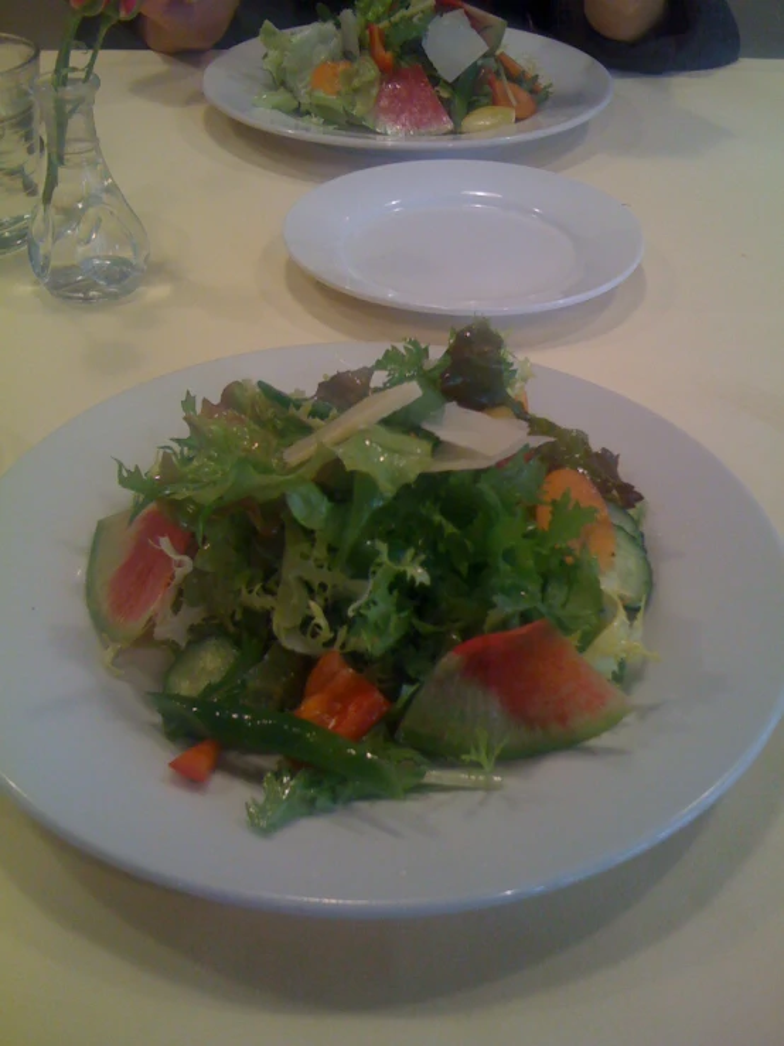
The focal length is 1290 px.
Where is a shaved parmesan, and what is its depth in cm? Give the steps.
Position in the image: (353, 421)
Edges: (283, 460), (418, 385)
Size in pixels = √((418 - 283)² + (460 - 385)²) = 154 px
Real size ≈ 5.2 cm
Depth = focal length · real size / size in pixels = 1290 · 5.2 / 154 = 43.6 cm
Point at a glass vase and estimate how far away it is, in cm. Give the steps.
Position in the image: (81, 204)
Edges: (67, 79), (98, 300)
Size in pixels = √((98 - 67)² + (300 - 79)²) = 223 px
Real size ≈ 10.7 cm
Depth = focal length · real size / size in pixels = 1290 · 10.7 / 223 = 61.9 cm
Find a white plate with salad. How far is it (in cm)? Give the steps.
Position in the image: (406, 94)
Edges: (205, 91), (610, 94)
Size in pixels = √((610 - 205)² + (94 - 91)²) = 405 px
Real size ≈ 24.8 cm
Depth = focal length · real size / size in pixels = 1290 · 24.8 / 405 = 79.0 cm
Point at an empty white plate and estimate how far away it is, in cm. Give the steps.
Position in the image: (464, 237)
Edges: (283, 231), (640, 245)
Size in pixels = √((640 - 283)² + (245 - 231)²) = 357 px
Real size ≈ 18.4 cm
Depth = focal length · real size / size in pixels = 1290 · 18.4 / 357 = 66.5 cm
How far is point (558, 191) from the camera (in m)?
0.704
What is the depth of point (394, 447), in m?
0.425
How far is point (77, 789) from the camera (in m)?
0.381
